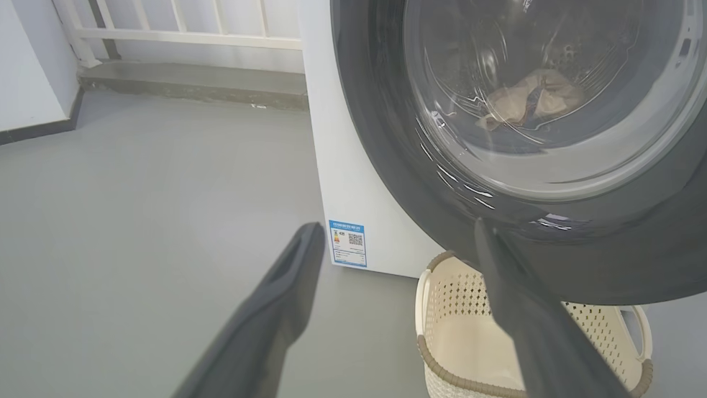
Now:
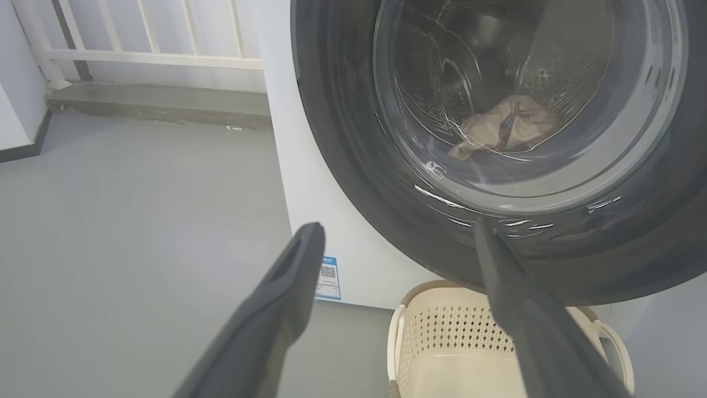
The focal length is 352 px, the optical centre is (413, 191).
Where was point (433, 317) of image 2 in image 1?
[456, 284]
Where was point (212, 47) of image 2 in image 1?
[237, 26]
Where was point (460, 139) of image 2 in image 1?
[486, 111]
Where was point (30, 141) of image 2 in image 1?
[66, 116]
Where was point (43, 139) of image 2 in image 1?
[77, 115]
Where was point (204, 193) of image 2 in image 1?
[232, 167]
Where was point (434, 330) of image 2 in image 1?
[456, 297]
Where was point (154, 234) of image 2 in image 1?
[187, 205]
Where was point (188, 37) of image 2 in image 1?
[214, 15]
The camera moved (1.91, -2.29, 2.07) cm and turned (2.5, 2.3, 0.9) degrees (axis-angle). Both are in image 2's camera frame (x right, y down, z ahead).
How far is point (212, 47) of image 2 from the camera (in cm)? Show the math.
Match in image 1: (237, 26)
Lens distortion: small
Without the rotation = (237, 26) rotated by (-2.5, -2.3, -0.9) degrees = (220, 44)
Disparity in x = 220 - 212 = 8 px, too small to triangulate
Depth ≈ 125.3 cm
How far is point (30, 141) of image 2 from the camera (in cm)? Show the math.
Match in image 1: (66, 116)
Lens distortion: too large to triangulate
Depth ≈ 112.9 cm
